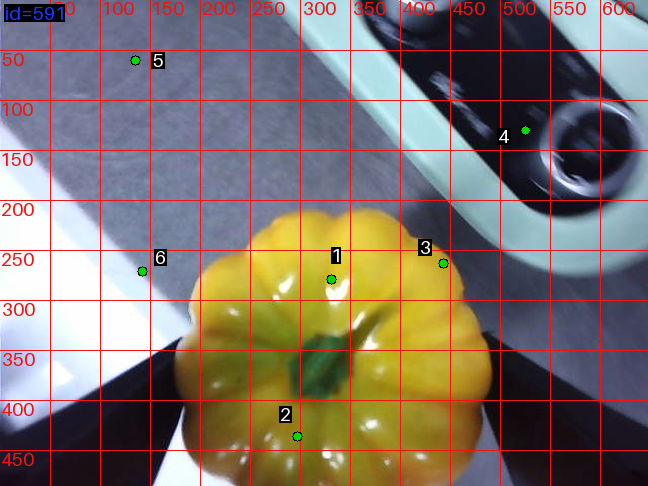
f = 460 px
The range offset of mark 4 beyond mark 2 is 0.086 m.
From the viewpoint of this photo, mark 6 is 0.252 m away.
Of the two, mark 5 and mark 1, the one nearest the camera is mark 1.
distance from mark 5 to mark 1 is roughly 0.207 m
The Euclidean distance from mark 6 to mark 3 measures 0.198 m.
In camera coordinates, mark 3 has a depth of 0.102 m.
